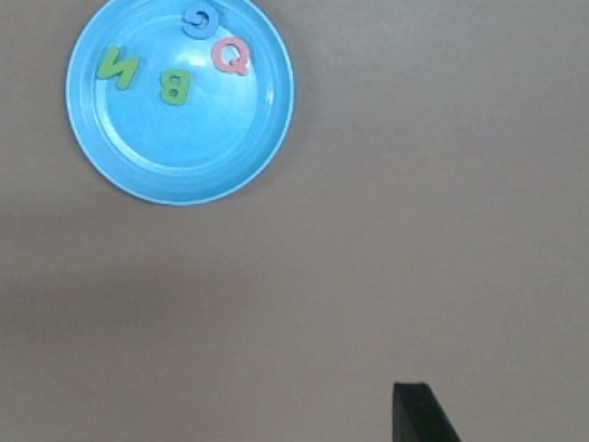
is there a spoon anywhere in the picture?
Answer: no, there's no spoon in view.
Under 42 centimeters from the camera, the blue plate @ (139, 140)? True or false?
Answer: False.
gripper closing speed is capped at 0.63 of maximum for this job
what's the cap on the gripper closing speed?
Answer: 0.63 of maximum
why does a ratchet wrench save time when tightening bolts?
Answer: it turns the bolt one way and swings back freely, so you don't have to take it off and reset it each stroke.
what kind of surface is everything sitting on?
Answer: it's a plain, smooth greyish-brown surface.
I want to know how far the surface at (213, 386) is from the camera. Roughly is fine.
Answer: 67 centimeters.
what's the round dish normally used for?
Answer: serving or holding food
